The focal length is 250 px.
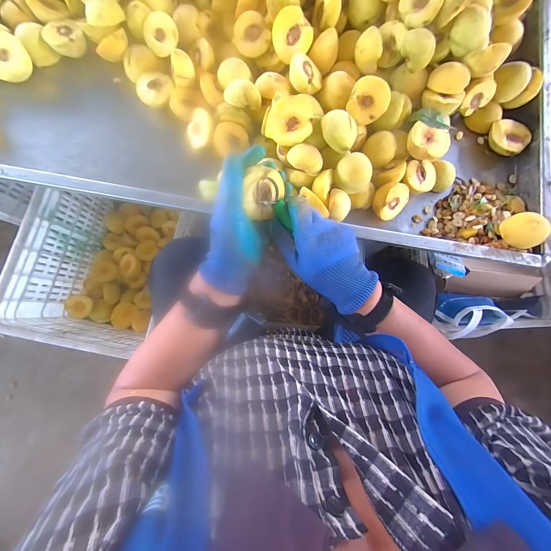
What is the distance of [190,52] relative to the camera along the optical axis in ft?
1.651

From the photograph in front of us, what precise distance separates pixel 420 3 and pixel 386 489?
68.8cm

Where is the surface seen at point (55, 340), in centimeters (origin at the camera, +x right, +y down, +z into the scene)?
(-48.8, 14.3, 55.9)

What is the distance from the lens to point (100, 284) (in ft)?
2.517

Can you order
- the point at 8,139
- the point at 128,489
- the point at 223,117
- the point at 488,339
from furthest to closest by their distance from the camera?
1. the point at 488,339
2. the point at 8,139
3. the point at 223,117
4. the point at 128,489

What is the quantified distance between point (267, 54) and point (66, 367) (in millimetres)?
1024

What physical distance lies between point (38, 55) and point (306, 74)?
533 millimetres

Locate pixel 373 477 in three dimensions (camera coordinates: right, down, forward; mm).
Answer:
(69, 142, 178)

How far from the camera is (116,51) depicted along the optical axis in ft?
1.601

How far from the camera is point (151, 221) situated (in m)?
0.846

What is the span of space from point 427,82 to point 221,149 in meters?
0.426

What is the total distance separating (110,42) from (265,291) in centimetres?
57.4

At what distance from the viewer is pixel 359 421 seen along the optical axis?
0.752ft

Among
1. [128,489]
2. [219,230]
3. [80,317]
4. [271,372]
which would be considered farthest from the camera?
[80,317]

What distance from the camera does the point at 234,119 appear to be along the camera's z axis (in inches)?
17.56

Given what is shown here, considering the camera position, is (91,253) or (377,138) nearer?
(377,138)

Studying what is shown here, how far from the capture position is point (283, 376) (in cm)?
25.0

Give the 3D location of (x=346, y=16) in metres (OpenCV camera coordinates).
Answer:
(0.142, -0.517, 0.503)

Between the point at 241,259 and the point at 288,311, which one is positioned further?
the point at 288,311

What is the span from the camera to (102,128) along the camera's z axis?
20.25 inches

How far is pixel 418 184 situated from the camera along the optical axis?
0.478 metres

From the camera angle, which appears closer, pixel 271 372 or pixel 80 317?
pixel 271 372

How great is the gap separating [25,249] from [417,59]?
0.922 m
